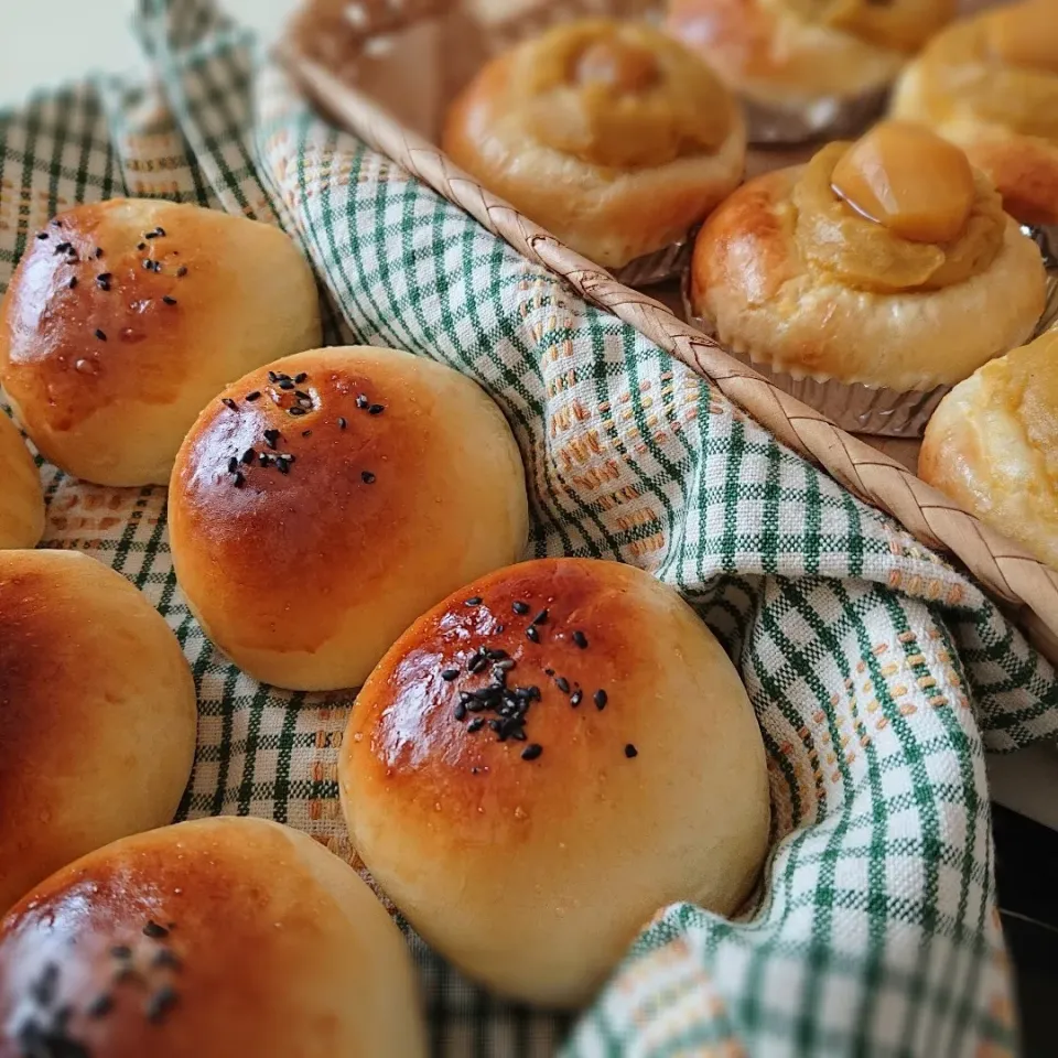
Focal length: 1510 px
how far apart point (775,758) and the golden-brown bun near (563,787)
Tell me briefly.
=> It's about 2.0 inches.
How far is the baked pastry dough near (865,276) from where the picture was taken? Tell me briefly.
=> Its depth is about 13.5 inches.
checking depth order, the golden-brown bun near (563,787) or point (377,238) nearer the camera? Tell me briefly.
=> The golden-brown bun near (563,787), I think.
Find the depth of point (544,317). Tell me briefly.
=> I'd say 12.9 inches.
